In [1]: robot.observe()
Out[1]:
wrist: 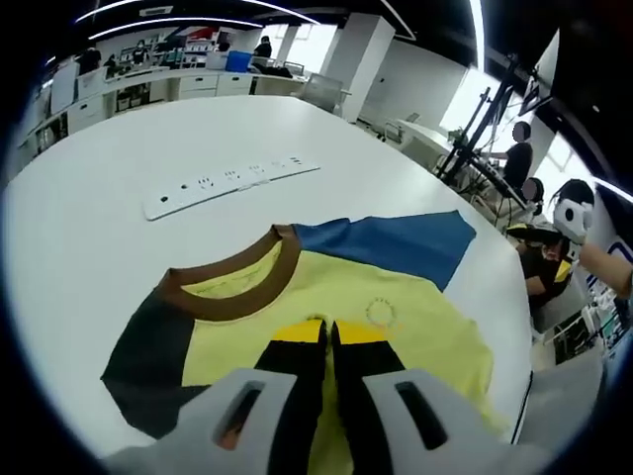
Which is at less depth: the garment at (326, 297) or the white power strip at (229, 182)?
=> the garment
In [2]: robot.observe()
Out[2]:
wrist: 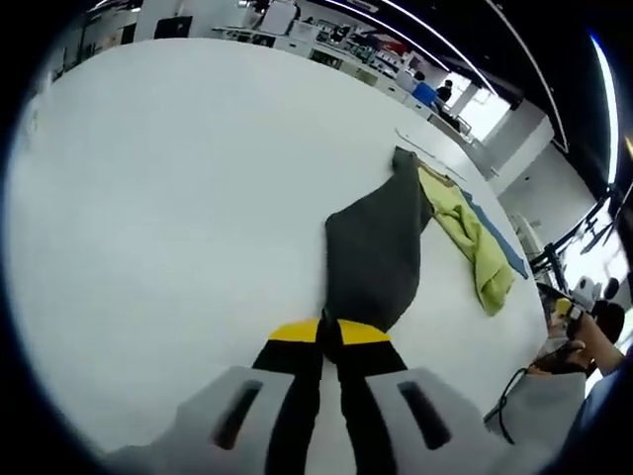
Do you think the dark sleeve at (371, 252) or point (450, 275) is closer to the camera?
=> the dark sleeve at (371, 252)
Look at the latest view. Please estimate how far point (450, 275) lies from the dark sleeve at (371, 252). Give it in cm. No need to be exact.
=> 14 centimeters
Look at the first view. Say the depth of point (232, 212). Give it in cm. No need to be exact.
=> 22 centimeters
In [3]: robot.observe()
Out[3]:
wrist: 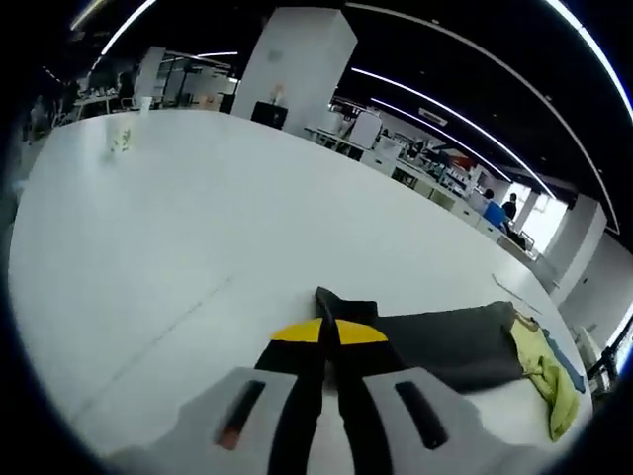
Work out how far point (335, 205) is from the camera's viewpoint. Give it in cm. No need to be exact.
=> 40 centimeters
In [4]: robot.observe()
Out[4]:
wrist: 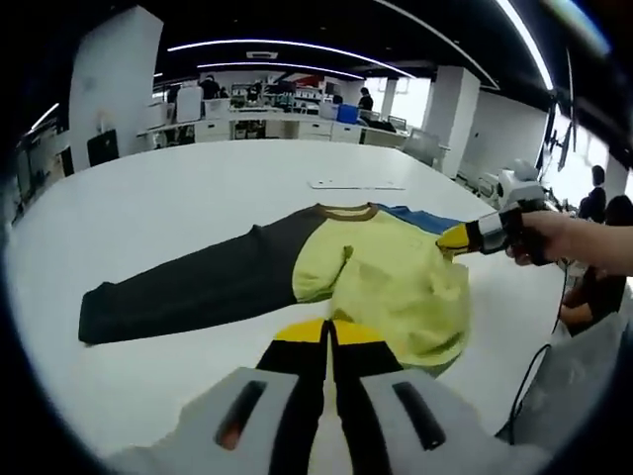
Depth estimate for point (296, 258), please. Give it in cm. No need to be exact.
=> 28 centimeters
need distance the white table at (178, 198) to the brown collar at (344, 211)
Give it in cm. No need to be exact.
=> 37 centimeters
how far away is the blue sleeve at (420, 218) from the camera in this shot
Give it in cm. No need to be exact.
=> 43 centimeters
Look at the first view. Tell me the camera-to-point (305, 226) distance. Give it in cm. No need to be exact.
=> 23 centimeters
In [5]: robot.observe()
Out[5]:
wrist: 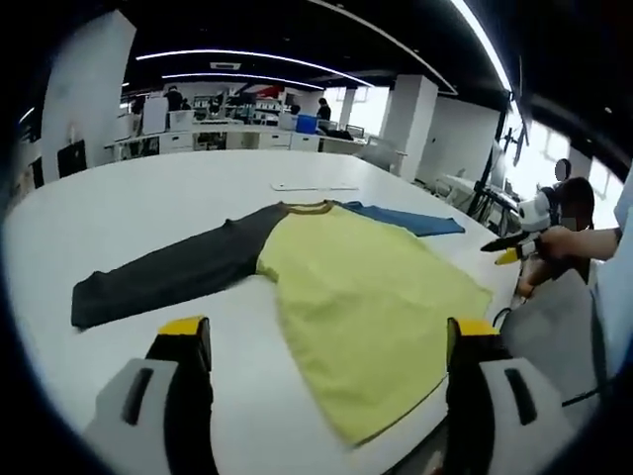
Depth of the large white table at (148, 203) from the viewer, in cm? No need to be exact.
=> 36 centimeters
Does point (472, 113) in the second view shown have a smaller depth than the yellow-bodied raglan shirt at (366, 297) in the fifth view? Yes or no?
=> no
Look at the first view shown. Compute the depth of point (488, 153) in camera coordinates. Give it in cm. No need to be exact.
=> 59 centimeters
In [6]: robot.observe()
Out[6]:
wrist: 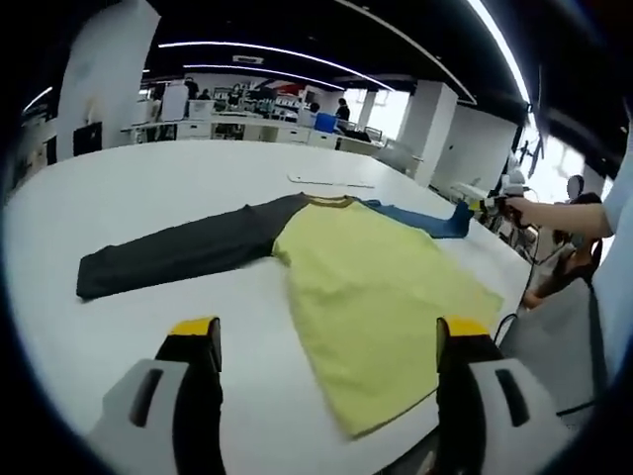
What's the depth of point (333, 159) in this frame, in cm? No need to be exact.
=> 91 centimeters
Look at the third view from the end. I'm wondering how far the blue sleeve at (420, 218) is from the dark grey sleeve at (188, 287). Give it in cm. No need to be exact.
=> 45 centimeters
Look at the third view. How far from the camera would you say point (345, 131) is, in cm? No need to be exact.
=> 218 centimeters
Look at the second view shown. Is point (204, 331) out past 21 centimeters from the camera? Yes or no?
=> no
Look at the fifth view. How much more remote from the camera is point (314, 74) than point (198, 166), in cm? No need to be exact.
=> 459 centimeters
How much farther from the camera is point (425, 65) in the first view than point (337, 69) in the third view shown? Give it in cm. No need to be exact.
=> 68 centimeters
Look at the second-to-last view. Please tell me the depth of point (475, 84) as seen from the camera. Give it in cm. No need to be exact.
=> 259 centimeters
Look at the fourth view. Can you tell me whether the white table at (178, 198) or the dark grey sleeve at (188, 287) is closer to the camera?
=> the dark grey sleeve
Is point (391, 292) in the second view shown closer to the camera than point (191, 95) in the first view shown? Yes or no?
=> yes
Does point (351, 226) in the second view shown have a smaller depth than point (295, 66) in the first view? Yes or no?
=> yes
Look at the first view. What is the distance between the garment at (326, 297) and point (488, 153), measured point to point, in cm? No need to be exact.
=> 83 centimeters
